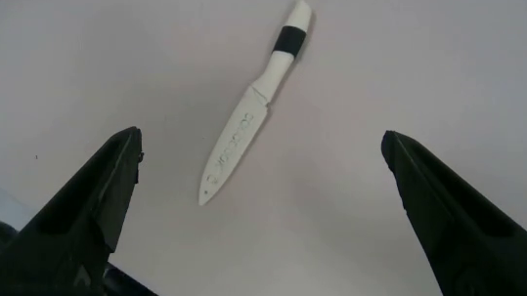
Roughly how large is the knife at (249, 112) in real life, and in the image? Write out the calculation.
Real size: about 21.4 cm
Edges: (198, 201), (310, 10)
Size in the image = sqrt((310 - 198)^2 + (201 - 10)^2) = 221 px
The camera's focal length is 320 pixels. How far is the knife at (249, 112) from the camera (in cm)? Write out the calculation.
Distance from the camera = focal length * real size / size in the image = 320 * 21.4 / 221 = 31.0 cm
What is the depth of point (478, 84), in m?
0.293
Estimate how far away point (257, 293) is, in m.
0.272
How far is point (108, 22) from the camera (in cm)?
33.4
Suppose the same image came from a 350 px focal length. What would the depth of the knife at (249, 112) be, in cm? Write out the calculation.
Distance from the camera = focal length * real size / size in the image = 350 * 21.4 / 221 = 33.9 cm
